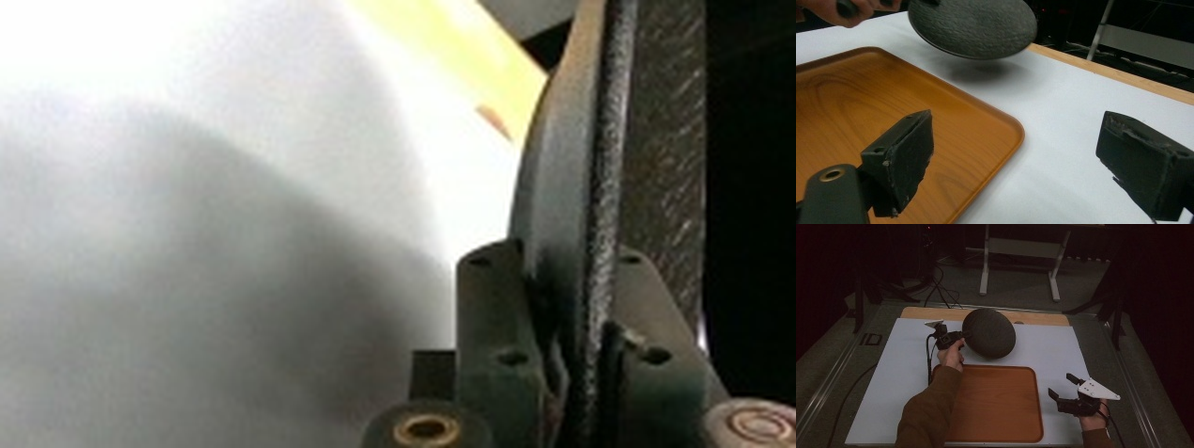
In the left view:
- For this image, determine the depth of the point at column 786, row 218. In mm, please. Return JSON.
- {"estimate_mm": 1103}
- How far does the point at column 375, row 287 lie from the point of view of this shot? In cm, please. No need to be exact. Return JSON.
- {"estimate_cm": 25}
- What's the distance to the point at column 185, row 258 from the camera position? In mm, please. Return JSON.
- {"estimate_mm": 198}
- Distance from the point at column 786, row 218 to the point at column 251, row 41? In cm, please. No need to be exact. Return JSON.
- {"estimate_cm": 106}
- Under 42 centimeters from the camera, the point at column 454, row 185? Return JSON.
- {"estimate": true}
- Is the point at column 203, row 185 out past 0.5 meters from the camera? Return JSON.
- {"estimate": false}
